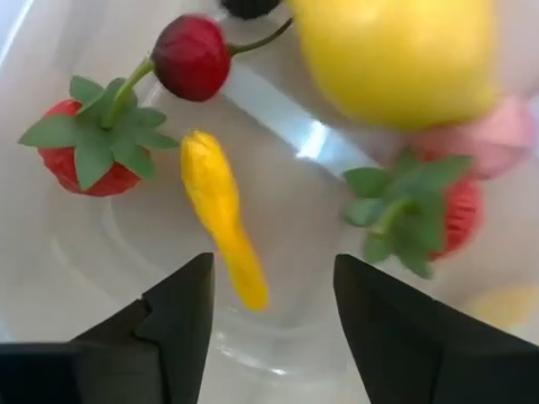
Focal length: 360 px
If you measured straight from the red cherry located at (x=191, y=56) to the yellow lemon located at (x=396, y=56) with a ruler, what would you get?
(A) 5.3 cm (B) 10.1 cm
(A) 5.3 cm
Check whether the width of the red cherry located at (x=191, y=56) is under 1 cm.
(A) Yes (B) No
(B) No
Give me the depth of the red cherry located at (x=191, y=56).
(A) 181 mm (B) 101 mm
(B) 101 mm
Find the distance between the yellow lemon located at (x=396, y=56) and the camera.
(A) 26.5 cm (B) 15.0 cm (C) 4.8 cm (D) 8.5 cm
(D) 8.5 cm
